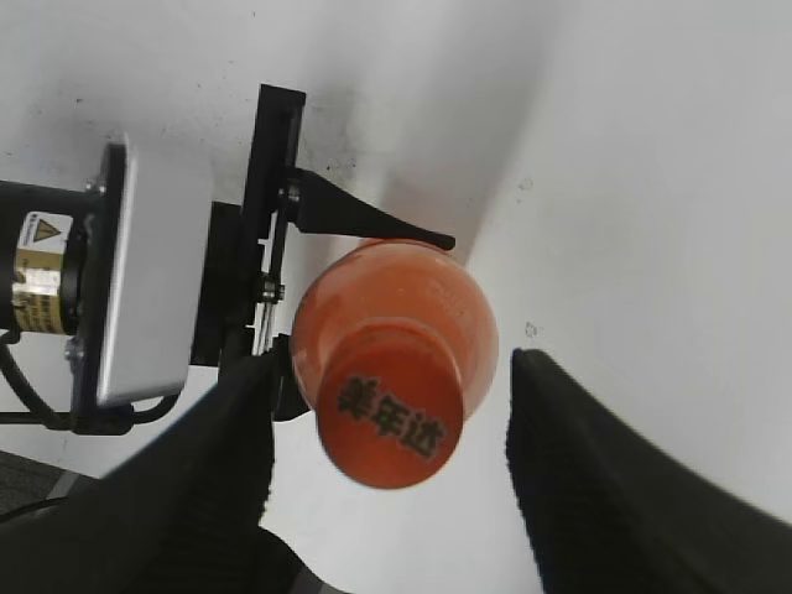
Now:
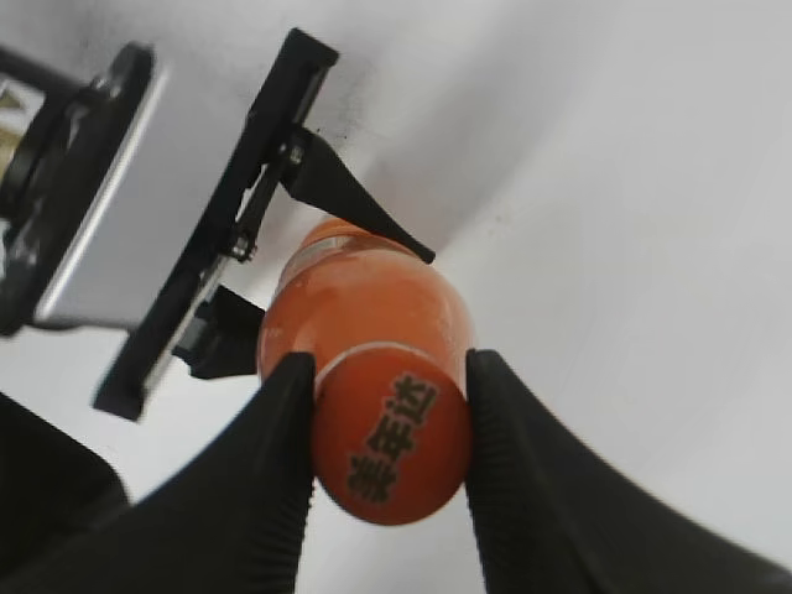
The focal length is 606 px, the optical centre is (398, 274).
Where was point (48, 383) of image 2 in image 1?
hidden
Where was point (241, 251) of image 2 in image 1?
[271, 294]
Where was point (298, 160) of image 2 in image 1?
[297, 197]
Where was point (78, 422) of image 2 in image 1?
hidden
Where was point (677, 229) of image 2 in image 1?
[701, 135]
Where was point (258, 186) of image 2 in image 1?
[274, 233]
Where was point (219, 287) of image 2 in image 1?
[279, 335]
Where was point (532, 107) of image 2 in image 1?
[514, 73]
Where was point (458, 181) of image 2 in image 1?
[468, 166]
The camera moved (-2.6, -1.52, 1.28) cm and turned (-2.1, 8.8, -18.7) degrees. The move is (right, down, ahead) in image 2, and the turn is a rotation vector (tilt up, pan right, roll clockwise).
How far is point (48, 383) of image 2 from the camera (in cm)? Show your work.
Same point in image 1: hidden, so can't triangulate
Estimated depth ≈ 33.9 cm
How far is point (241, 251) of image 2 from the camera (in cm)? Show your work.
Same point in image 1: (271, 294)
Lens distortion: small
Corrected for the turn = (271, 294) rotated by (2.1, -8.8, 18.7) degrees = (175, 213)
Parallax in x = 175 − 241 = -66 px
Pixels from centre = 175 − 398 = -223 px
Depth = (focal length × move right − pixels from centre × move ahead) ÷ parallax = (606 × (-2.6) − (-223) × 1.28) ÷ (-66) = (-1575.6 − (-285.44)) ÷ (-66) = -1290.16 ÷ (-66) = 19.5 cm
